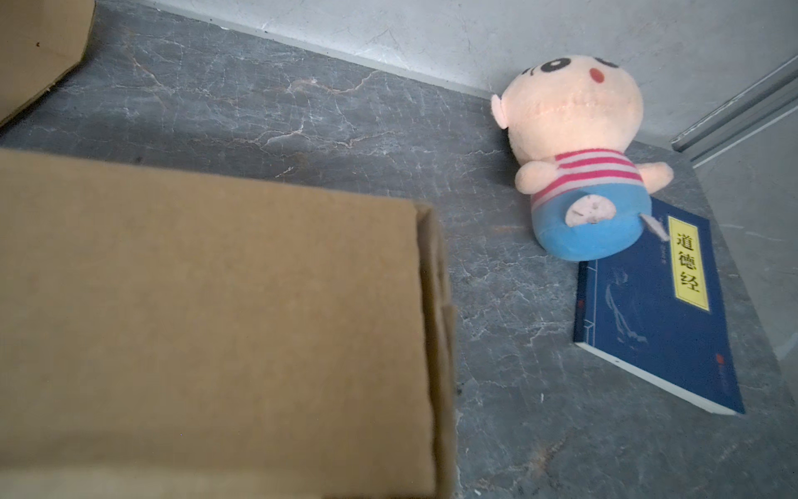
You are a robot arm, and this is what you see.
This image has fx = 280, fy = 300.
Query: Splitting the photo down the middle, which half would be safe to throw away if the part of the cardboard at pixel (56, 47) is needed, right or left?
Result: Right.
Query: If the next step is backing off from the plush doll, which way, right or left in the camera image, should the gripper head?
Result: Left.
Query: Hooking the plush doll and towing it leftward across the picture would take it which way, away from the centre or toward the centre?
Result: Toward the centre.
